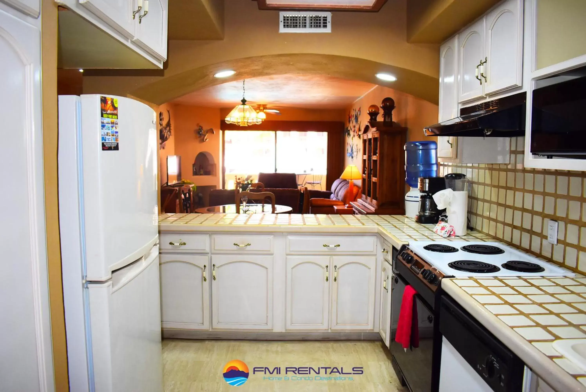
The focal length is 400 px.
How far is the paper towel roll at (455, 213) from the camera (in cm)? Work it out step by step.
Endpoints: (457, 191), (456, 235)
True size ~ 27.2 cm
Size in the image = sqrt((457 - 456)**2 + (235 - 191)**2) = 44 px
Distance from the camera = focal length * true size / size in the image = 400 * 27.2 / 44 = 247.3 cm
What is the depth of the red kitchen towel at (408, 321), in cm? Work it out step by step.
Endpoints: (406, 285), (406, 349)
True size ~ 31.5 cm
Size in the image = 349 - 285 = 64 px
Distance from the camera = focal length * true size / size in the image = 400 * 31.5 / 64 = 196.9 cm
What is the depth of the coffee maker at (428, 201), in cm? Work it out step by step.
Endpoints: (431, 176), (430, 223)
True size ~ 33.6 cm
Size in the image = sqrt((431 - 430)**2 + (223 - 176)**2) = 47 px
Distance from the camera = focal length * true size / size in the image = 400 * 33.6 / 47 = 286.0 cm
